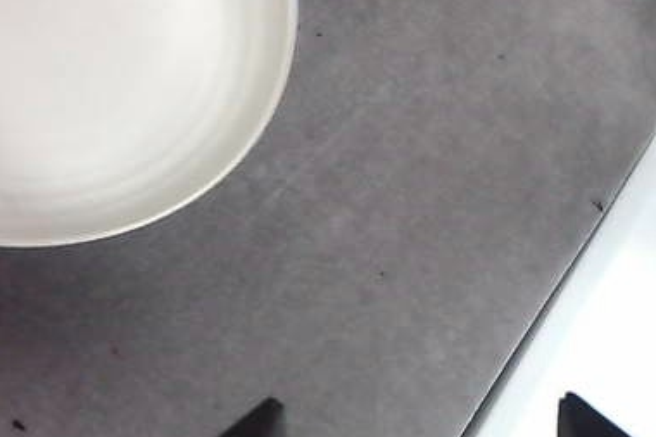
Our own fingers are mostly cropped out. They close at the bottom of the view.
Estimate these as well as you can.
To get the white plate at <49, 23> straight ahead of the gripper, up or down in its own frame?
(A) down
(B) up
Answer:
B
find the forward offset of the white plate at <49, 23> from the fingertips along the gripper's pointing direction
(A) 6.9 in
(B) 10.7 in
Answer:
A
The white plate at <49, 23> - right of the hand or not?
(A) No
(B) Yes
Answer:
A
